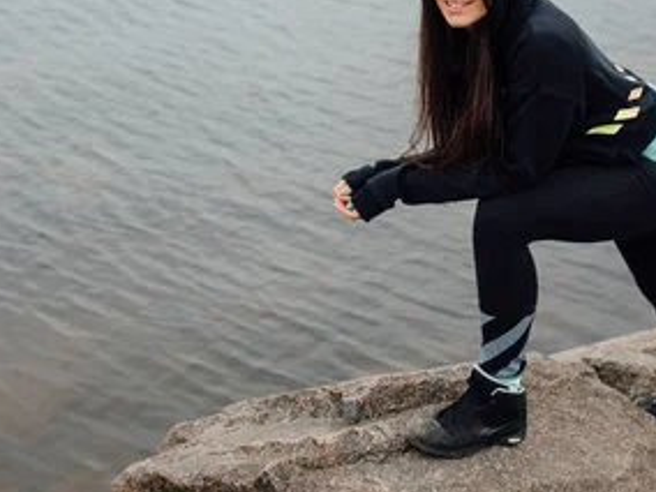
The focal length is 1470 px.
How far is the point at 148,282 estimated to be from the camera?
10.8 m

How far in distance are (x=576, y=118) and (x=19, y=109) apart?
10.4 m

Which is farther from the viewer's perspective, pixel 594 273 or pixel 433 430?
pixel 594 273

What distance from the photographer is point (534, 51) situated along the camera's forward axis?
4.64 m

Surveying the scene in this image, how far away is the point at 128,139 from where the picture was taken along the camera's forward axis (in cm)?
1364

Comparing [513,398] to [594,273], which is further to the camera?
[594,273]

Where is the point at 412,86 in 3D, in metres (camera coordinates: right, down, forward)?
(0.87, -1.64, 15.05)

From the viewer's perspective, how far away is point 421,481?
4653 millimetres

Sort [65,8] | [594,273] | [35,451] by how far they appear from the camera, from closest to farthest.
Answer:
[35,451]
[594,273]
[65,8]

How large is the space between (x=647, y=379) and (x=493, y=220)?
1532 mm

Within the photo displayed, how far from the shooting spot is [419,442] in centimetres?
483

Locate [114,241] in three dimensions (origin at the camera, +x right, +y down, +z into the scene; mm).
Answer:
(-1685, -37, 11533)

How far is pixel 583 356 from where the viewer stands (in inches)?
253

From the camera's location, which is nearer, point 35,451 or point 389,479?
point 389,479

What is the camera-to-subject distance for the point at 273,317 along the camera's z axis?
33.6 ft

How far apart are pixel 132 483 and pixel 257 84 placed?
34.5 feet

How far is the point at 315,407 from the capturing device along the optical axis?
5.52 metres

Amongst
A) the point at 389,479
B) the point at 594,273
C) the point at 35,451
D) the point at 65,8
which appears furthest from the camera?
the point at 65,8

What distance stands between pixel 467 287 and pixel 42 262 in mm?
3238

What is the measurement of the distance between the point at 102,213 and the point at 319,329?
2760 millimetres

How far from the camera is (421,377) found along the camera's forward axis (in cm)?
532

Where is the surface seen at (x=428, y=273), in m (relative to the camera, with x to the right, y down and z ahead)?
(0.74, 0.20, 10.89)

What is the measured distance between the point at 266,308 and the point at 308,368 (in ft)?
2.85
